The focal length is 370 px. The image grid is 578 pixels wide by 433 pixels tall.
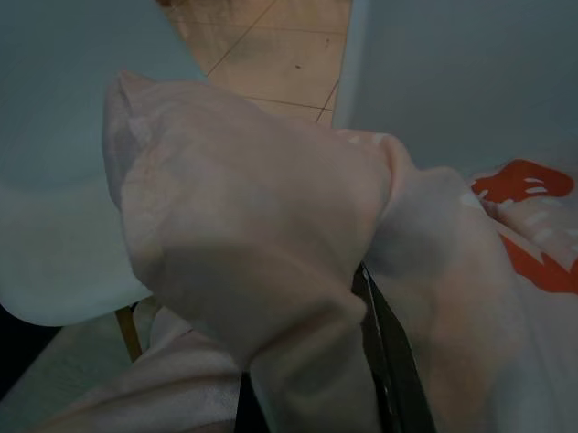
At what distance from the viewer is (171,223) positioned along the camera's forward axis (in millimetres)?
67

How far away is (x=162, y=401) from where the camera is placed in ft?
0.31

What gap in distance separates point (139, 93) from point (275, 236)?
3.20 inches

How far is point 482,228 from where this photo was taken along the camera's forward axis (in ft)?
0.36

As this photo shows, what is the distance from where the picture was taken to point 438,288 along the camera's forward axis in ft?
0.33

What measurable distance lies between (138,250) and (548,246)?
5.19 inches

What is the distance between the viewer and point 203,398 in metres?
0.09

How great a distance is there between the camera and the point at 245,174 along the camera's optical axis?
7.6cm

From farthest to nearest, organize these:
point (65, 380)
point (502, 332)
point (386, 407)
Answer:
point (65, 380) → point (502, 332) → point (386, 407)

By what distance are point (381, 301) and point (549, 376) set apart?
0.06 m

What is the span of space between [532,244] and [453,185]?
41 millimetres

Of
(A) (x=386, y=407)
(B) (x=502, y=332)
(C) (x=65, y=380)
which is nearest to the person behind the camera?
(A) (x=386, y=407)

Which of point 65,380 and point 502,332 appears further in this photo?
point 65,380

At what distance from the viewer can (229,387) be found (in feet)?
0.29

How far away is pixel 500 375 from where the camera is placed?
0.272ft

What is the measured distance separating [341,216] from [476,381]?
4.8 cm

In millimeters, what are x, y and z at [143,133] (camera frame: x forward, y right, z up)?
(94, -37, 21)

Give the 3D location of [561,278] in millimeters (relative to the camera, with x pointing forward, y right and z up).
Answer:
(117, 86, -20)

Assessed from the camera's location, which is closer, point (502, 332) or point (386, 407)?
point (386, 407)

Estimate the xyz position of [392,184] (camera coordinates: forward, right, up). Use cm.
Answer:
(10.2, 2.8, 0.9)

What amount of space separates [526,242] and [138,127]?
130 mm

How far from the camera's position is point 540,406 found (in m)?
0.08
